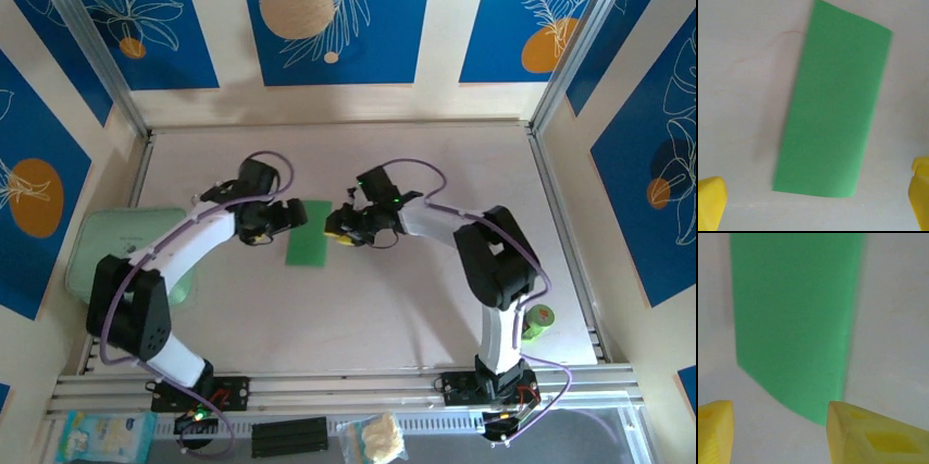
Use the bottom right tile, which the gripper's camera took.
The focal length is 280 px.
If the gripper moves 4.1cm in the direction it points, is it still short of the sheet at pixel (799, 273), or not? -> Yes
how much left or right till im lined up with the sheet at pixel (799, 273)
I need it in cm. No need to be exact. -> 1cm to the right to line up with the sheet at pixel (799, 273).
